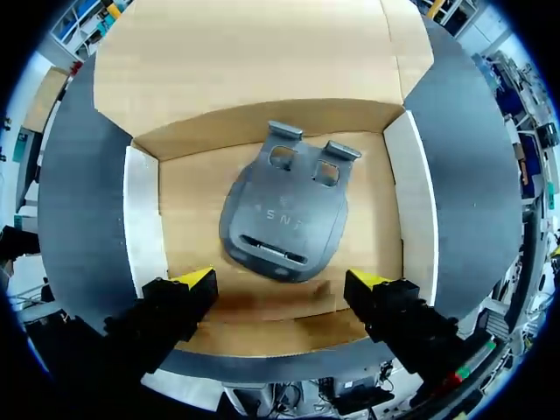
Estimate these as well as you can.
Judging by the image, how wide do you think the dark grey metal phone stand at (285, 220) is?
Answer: 7.6 cm.
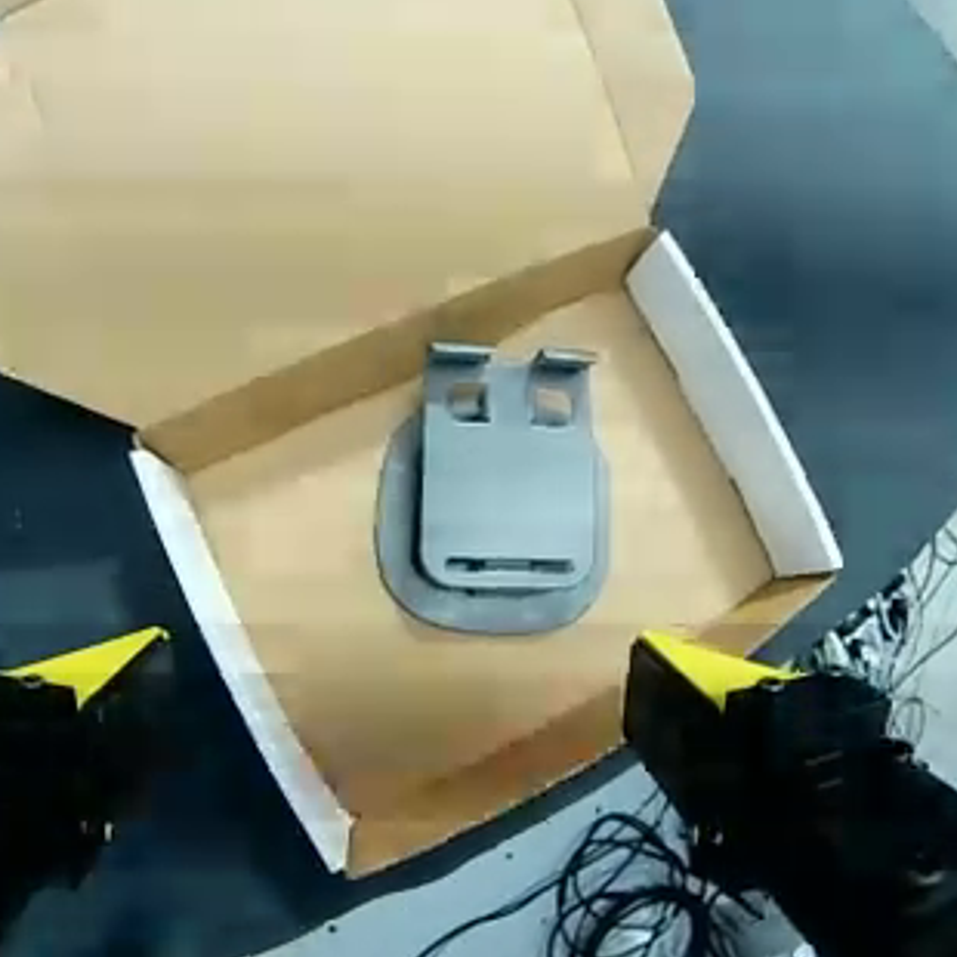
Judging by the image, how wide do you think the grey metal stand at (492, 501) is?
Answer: 7.6 cm.
